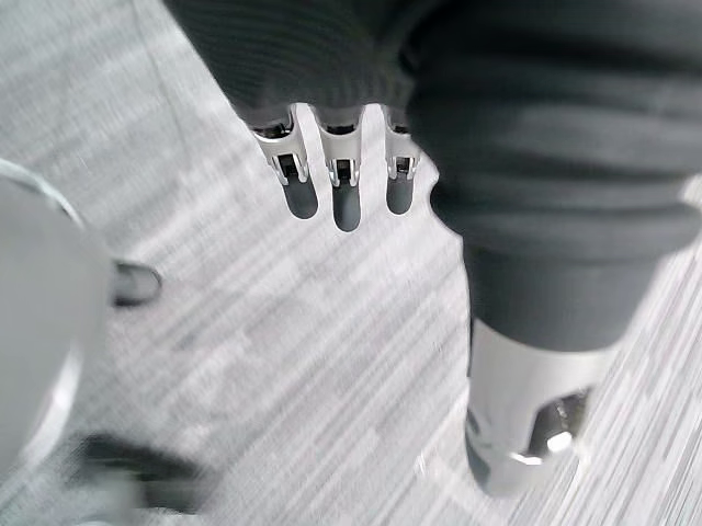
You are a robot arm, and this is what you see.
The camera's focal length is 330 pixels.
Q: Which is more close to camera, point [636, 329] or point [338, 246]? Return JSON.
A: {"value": "point [338, 246]"}
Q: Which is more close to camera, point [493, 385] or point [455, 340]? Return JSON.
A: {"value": "point [493, 385]"}
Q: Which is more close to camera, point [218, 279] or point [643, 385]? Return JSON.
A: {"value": "point [218, 279]"}
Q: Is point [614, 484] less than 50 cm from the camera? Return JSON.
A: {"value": false}
